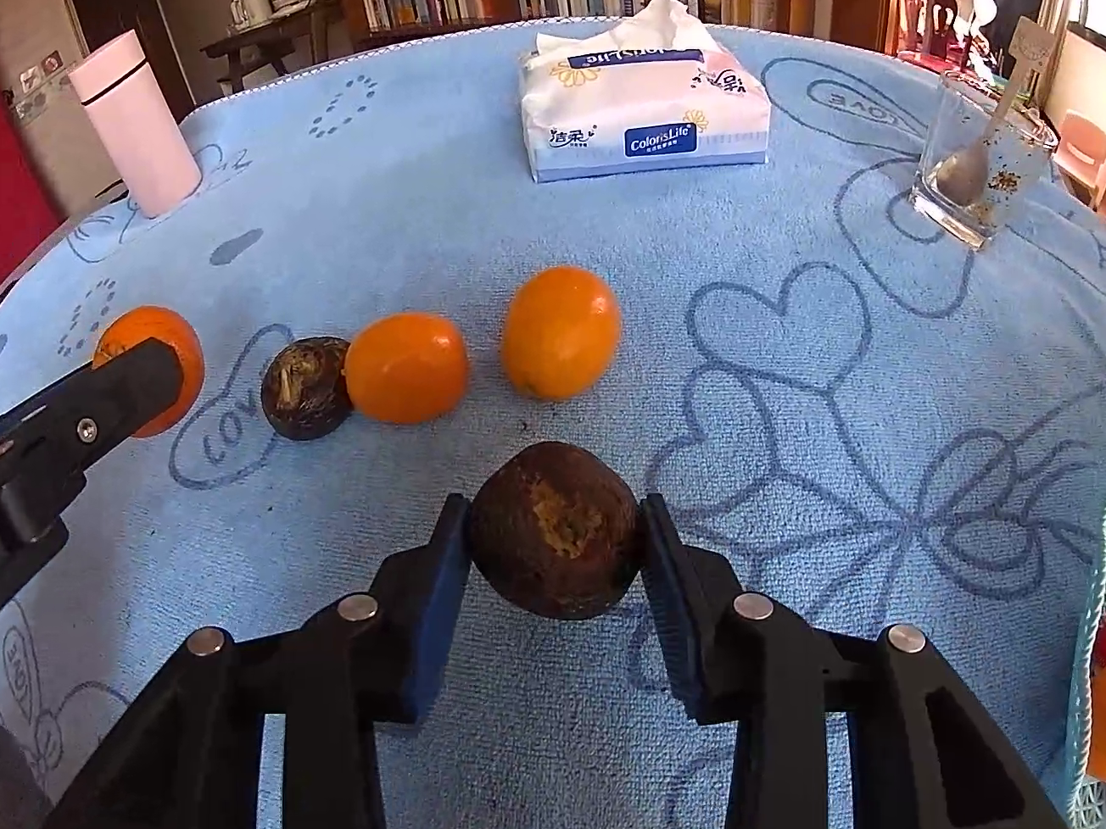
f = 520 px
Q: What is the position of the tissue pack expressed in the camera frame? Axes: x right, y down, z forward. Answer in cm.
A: (4.7, -13.7, 22.1)
